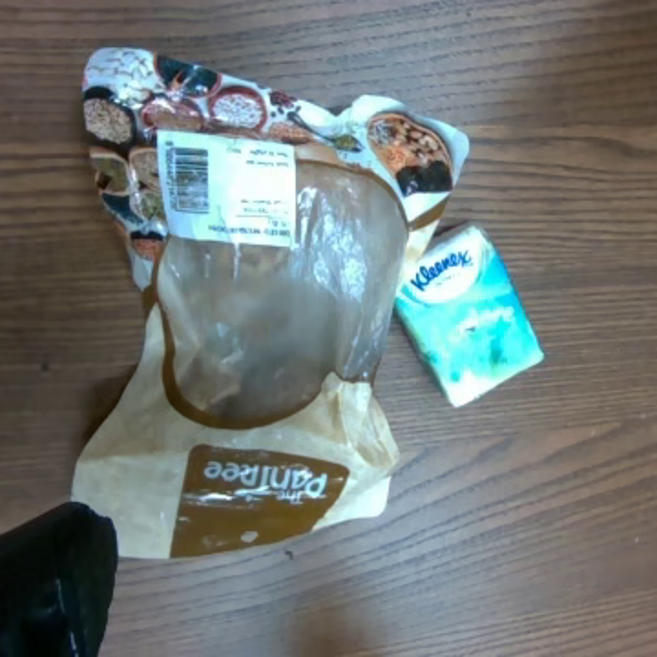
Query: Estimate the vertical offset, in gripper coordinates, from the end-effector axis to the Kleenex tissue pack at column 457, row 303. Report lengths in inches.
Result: 1.5 inches down
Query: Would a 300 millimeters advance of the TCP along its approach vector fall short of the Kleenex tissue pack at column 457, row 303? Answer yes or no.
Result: No
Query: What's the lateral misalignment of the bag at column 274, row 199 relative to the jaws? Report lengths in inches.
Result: 1.7 inches left
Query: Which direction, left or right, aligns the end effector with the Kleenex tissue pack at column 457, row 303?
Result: Right
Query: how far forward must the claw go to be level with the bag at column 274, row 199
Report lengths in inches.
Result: 5.9 inches
